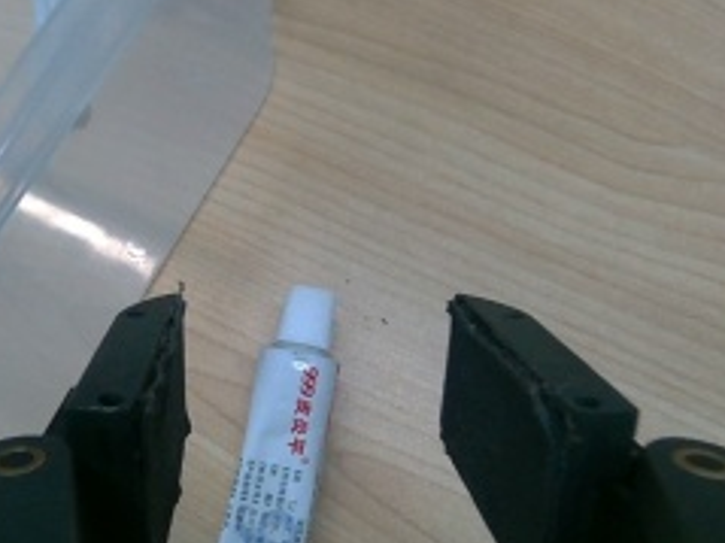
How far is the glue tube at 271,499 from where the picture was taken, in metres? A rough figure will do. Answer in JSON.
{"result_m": 0.16}
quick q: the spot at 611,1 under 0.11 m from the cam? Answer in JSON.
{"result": false}
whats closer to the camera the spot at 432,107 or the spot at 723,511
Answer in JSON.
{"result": "spot at 723,511"}
